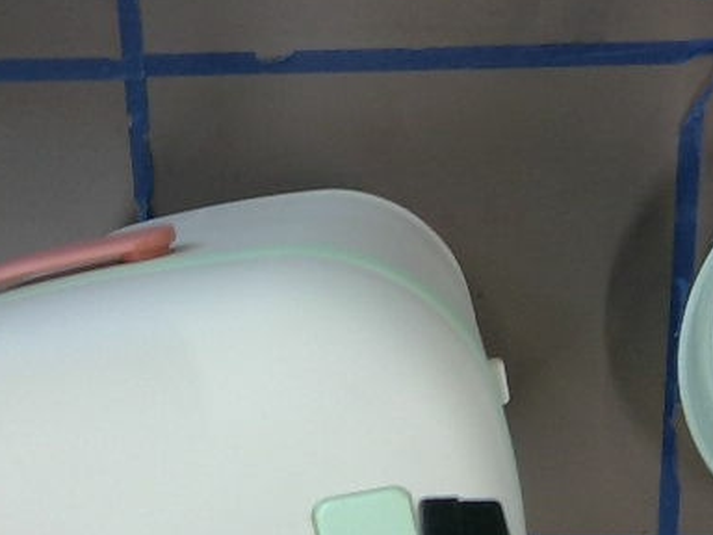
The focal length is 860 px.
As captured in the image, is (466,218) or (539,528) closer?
(466,218)

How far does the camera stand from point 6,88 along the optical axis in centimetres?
39.1

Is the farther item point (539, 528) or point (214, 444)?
point (539, 528)

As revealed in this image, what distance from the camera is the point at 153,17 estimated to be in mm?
377

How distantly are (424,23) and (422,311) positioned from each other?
179mm

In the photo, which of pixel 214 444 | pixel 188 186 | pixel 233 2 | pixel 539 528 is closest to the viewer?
pixel 214 444

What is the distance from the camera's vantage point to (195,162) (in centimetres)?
39.2

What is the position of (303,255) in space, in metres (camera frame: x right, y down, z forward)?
(-0.014, -0.003, 0.235)

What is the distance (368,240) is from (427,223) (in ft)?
0.40

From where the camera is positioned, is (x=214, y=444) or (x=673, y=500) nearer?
(x=214, y=444)

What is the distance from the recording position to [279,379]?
0.721 ft

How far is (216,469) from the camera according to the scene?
0.735 ft

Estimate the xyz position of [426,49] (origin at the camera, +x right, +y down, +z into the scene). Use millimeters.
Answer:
(30, -95, 369)

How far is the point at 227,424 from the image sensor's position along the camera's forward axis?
0.22 metres

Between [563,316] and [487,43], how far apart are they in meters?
0.13

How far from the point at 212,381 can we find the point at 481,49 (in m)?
0.21

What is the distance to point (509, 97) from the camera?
37.1 centimetres

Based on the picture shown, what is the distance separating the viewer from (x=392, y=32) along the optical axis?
1.209ft

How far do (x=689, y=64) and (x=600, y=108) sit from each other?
0.04 m

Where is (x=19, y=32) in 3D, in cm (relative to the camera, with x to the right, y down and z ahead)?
(-14.9, -10.4, 38.4)

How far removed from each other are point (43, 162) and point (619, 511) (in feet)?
1.05

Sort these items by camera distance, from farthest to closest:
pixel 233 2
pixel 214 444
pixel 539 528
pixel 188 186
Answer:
pixel 539 528, pixel 188 186, pixel 233 2, pixel 214 444

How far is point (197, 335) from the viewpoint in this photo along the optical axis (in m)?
0.22
